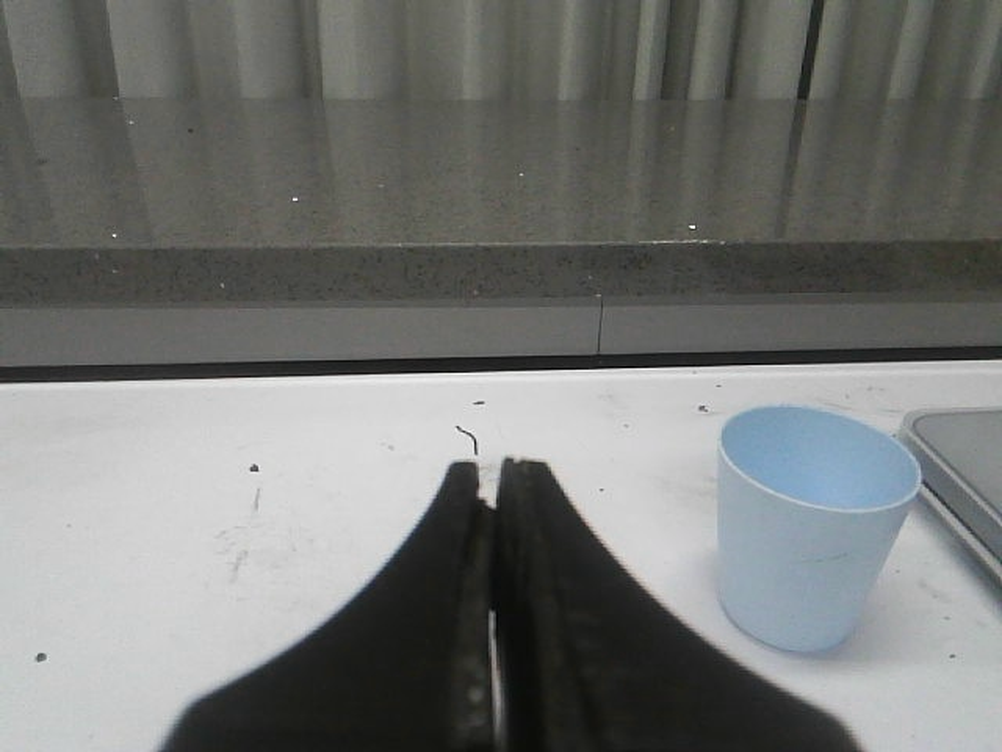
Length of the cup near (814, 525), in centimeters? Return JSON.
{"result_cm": 10.3}

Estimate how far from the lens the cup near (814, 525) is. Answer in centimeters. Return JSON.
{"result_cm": 28.3}

